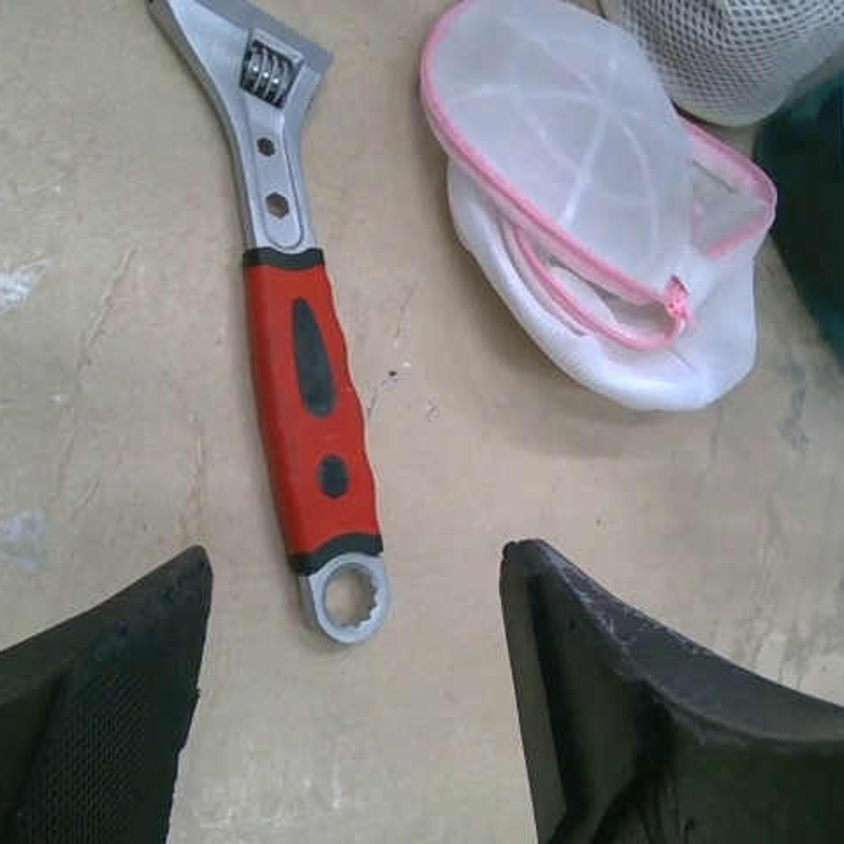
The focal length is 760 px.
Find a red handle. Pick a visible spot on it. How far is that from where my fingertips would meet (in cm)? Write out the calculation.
Where the fingertips would meet: at (368, 557), depth ≈ 14.8 cm
Red handle: at (312, 421), depth ≈ 24.9 cm
Forward = object depth - fingertip depth = 24.9 - 14.8 = 10.1 cm
Right of the fingertips ≈ -2.4 cm
Down from the fingertips ≈ -2.8 cm
Distance = √(forward² + right² + down²) = √(10.1² + (-2.4)² + (-2.8)²) = 10.8 cm
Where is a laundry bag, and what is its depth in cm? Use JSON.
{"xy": [612, 210], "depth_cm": 30.5}
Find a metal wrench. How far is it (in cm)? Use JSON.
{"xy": [259, 65], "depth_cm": 25.9}
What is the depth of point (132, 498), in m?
0.229
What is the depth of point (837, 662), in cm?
44.5
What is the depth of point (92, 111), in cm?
23.7
